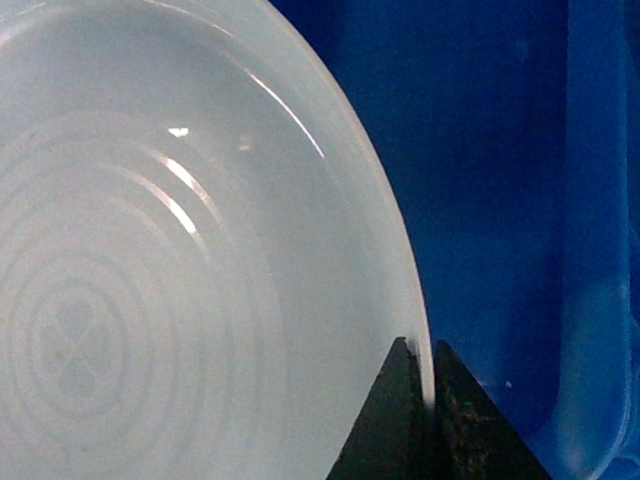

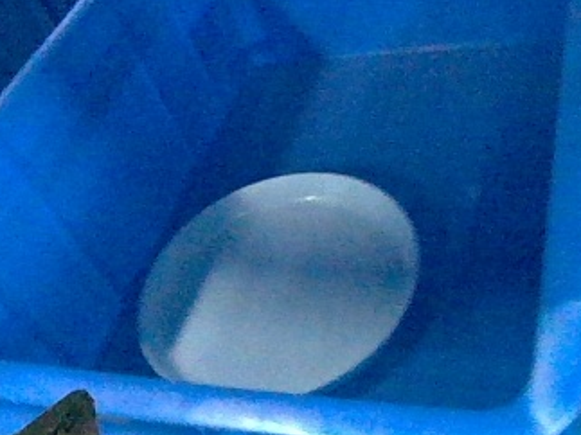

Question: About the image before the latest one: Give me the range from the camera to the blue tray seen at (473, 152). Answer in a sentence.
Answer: The camera sees the blue tray seen at (473, 152) at a depth of 0.375m.

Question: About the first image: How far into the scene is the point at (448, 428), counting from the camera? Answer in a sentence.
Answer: The z-distance from the camera to the point at (448, 428) is 0.078m.

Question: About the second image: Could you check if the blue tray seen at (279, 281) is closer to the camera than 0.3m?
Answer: nope

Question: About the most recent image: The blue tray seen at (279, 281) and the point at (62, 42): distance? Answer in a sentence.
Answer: The estimated distance from the point at (62, 42) to the blue tray seen at (279, 281) is 0.205m.

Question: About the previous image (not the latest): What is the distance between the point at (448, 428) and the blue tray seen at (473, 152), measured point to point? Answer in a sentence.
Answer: The actual distance between the point at (448, 428) and the blue tray seen at (473, 152) is close to 0.320m.

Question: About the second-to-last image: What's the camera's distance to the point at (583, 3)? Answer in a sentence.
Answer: The distance between the lens and the point at (583, 3) is 0.166m.

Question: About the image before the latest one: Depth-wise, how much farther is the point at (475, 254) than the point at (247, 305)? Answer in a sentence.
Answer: The additional distance from the camera to the point at (475, 254), beyond the point at (247, 305), is 0.226m.

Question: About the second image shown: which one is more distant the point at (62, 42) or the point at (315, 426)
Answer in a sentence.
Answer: Comparing how far the point at (62, 42) and the point at (315, 426) are from the camera, the farther is the point at (62, 42).

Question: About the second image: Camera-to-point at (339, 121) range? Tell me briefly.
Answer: The camera is separated from the point at (339, 121) by 0.591m.

